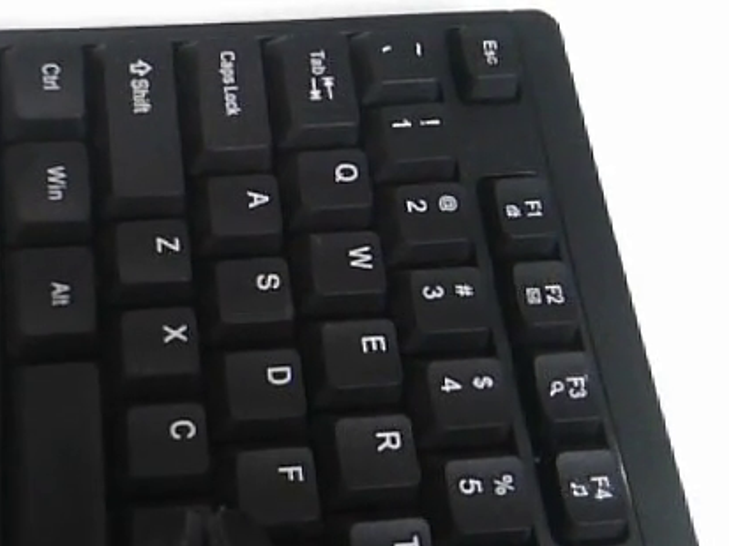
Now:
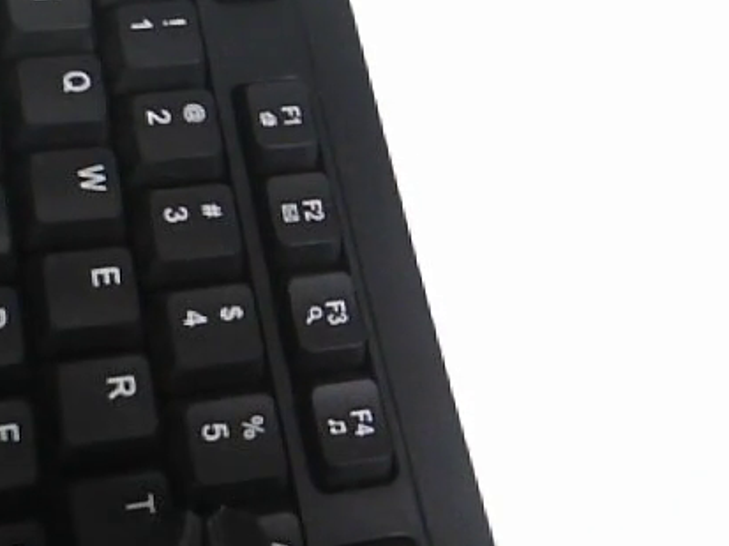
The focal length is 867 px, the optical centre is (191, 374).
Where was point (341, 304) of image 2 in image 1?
[581, 380]
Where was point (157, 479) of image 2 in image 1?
[421, 524]
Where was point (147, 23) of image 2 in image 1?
[406, 123]
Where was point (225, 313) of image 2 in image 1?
[477, 382]
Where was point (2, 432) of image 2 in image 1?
[290, 472]
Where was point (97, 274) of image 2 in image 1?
[366, 341]
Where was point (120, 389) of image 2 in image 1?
[387, 443]
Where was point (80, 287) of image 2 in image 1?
[352, 352]
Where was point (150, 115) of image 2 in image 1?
[410, 204]
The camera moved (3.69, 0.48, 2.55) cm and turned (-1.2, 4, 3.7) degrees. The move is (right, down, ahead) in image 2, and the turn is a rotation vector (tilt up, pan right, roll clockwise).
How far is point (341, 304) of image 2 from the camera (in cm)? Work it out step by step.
In image 1: (581, 380)
Lens distortion: small
With the camera's turn undone = (581, 380) rotated by (1.2, -4, -3.7) degrees = (510, 339)
Shift in x = 510 - 341 = 169 px
Pixels from centre = 510 - 191 = 319 px
Depth = (focal length × move right - pixels from centre × move ahead) / shift = (867 × 3.69 - 319 × 2.55) / 169 = (3199.23 - 813.45) / 169 = 2385.78 / 169 = 14.1 cm
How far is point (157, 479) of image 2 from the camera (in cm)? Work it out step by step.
In image 1: (421, 524)
Lens distortion: small
With the camera's turn undone = (421, 524) rotated by (1.2, -4, -3.7) degrees = (365, 490)
Shift in x = 365 - 157 = 208 px
Pixels from centre = 365 - 191 = 174 px
Depth = (focal length × move right - pixels from centre × move ahead) / shift = (867 × 3.69 - 174 × 2.55) / 208 = (3199.23 - 443.7) / 208 = 2755.53 / 208 = 13.2 cm
